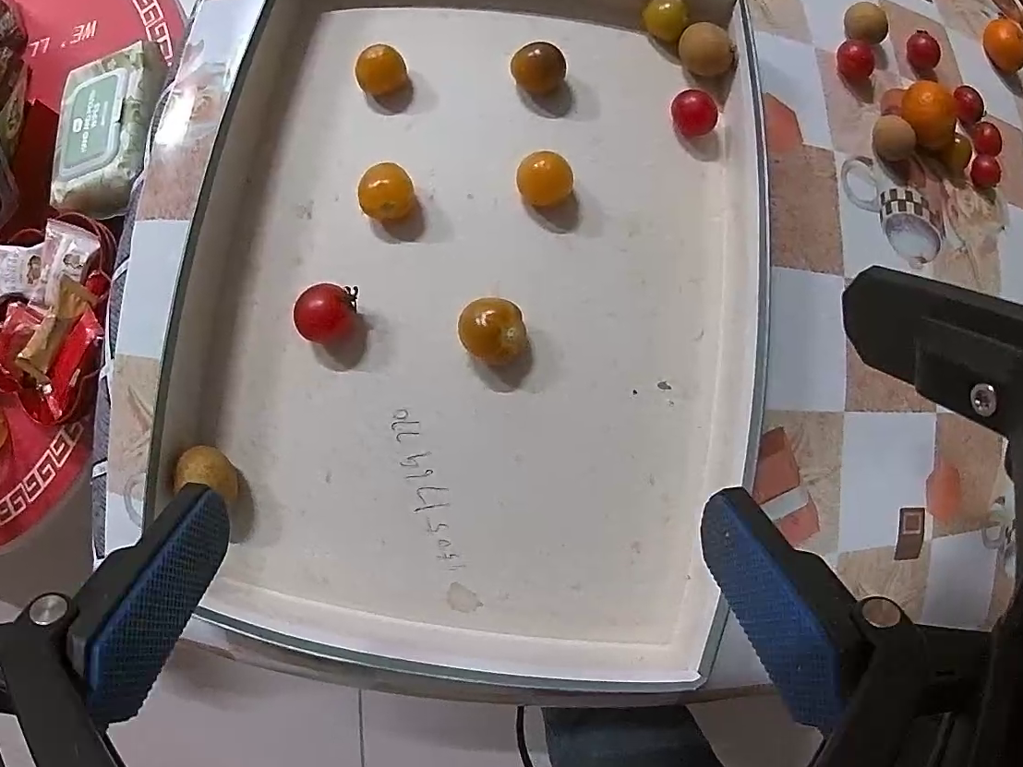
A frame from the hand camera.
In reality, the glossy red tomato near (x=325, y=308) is 2.2 cm wide.
